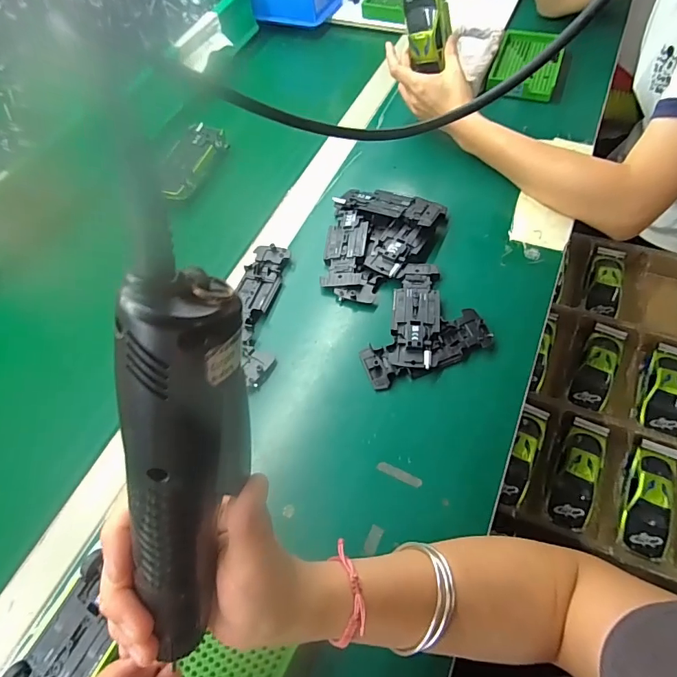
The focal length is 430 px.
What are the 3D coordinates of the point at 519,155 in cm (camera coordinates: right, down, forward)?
(21.3, -21.4, 50.4)

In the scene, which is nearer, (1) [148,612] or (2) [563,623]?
(1) [148,612]

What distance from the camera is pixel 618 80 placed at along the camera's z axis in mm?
625

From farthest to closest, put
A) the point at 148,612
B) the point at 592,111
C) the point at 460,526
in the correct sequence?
the point at 592,111 > the point at 460,526 > the point at 148,612

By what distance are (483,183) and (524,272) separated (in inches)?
5.74

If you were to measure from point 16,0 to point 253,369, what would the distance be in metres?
0.669

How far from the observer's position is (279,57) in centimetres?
77.9

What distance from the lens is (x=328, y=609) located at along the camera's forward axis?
8.97 inches

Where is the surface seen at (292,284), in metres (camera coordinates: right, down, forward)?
(-0.052, -0.061, 0.491)

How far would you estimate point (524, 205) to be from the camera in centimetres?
51.6

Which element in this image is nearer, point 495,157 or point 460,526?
point 460,526

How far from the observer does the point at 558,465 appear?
52.4 cm

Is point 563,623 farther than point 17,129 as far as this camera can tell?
No

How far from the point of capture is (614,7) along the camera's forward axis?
28.69 inches

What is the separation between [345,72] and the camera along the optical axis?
0.817 meters

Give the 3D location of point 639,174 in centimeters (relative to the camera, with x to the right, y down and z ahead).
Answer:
(31.1, -16.9, 44.2)

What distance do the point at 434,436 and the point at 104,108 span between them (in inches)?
22.70

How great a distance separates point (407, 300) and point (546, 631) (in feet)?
0.959

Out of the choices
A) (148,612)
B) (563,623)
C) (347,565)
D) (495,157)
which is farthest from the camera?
(495,157)

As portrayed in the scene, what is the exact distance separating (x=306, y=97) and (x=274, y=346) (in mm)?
604

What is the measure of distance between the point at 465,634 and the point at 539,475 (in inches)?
11.82

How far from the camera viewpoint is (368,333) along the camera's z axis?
0.444 m

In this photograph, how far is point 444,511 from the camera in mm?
363
